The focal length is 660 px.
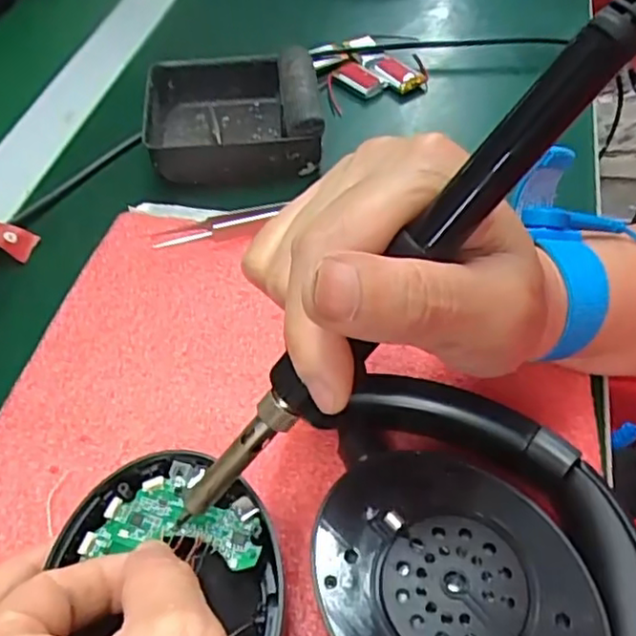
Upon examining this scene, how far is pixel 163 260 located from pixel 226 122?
0.12 meters

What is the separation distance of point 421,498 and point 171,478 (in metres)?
0.09

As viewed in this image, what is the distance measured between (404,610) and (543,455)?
7.2 cm

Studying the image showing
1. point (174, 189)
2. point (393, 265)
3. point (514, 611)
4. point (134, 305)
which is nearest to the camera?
point (393, 265)

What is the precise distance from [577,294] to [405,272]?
100 millimetres

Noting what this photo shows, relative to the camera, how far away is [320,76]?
1.431ft

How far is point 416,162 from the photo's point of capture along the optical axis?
170 mm

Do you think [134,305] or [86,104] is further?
[86,104]

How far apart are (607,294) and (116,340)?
197mm

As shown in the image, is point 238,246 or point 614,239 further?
point 238,246

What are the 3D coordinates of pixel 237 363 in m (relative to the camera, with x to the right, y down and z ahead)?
(-0.034, 0.019, 0.276)

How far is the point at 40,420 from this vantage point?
261mm

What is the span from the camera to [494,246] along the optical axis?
0.17 metres

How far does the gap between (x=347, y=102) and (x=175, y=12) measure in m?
0.30

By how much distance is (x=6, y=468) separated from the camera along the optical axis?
0.25 meters

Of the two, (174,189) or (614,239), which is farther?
(174,189)

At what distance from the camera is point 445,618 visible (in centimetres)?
18.5

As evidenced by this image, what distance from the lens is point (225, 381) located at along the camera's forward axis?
271mm

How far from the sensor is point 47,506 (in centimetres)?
23.9

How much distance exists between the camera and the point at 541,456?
0.723ft

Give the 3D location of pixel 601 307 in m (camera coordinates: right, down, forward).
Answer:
(0.097, -0.004, 0.226)

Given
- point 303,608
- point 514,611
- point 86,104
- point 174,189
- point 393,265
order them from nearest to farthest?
point 393,265 → point 514,611 → point 303,608 → point 174,189 → point 86,104

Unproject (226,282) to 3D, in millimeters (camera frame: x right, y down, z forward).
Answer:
(-42, -17, 304)
